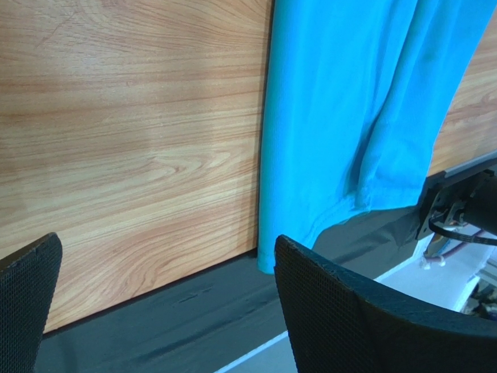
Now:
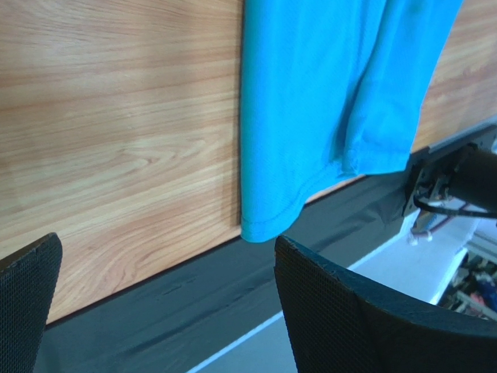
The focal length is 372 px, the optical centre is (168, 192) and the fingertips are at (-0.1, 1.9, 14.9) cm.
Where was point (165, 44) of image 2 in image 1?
[200, 59]
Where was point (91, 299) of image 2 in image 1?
[111, 301]
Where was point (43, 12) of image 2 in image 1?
[91, 24]
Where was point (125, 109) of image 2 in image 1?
[158, 119]
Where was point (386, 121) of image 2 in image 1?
[399, 159]
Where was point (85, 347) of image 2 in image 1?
[101, 350]
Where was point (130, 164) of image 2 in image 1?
[159, 172]
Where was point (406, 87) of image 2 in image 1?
[419, 126]
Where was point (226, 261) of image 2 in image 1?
[242, 273]
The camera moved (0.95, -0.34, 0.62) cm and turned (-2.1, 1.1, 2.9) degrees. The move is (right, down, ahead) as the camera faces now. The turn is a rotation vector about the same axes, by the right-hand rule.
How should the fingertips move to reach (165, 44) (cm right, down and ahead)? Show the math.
In image 1: (200, 59)
Lens distortion: small
Corrected for the turn = (200, 59) rotated by (2.1, -1.1, -2.9) degrees = (186, 42)
Disparity in x = 186 - 165 = 21 px
Pixels from centre = 186 - 168 = 18 px
Depth = (focal length * move right - pixels from centre * move ahead) / disparity = (372 * 0.95 - 18 * 0.62) / 21 = (353.4 - 11.16) / 21 = 342.24 / 21 = 16.3 cm
Right of the camera = (x - centre x) * depth / focal length = (165 - 168) * 16.3 / 372 = -0.1 cm
Down from the camera = (y - centre y) * depth / focal length = (44 - 192) * 16.3 / 372 = -6.5 cm
From the fingertips = (right, down, depth) - fingertips = (-0.1, -6.5, 16.3) - (-0.1, 1.9, 14.9) = (0.0, -8.4, 1.4) cm
Would the fingertips close on that exact spot? no
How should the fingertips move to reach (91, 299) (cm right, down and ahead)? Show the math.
In image 1: (111, 301)
Lens distortion: small
Corrected for the turn = (111, 301) rotated by (2.1, -1.1, -2.9) degrees = (109, 290)
Disparity in x = 109 - 91 = 18 px
Pixels from centre = 109 - 168 = -59 px
Depth = (focal length * move right - pixels from centre * move ahead) / disparity = (372 * 0.95 - (-59) * 0.62) / 18 = (353.4 - (-36.58)) / 18 = 389.98 / 18 = 21.7 cm
Right of the camera = (x - centre x) * depth / focal length = (91 - 168) * 21.7 / 372 = -4.5 cm
Down from the camera = (y - centre y) * depth / focal length = (299 - 192) * 21.7 / 372 = 6.2 cm
From the fingertips = (right, down, depth) - fingertips = (-4.5, 6.2, 21.7) - (-0.1, 1.9, 14.9) = (-4.4, 4.3, 6.8) cm
Would the fingertips close on that exact spot? no
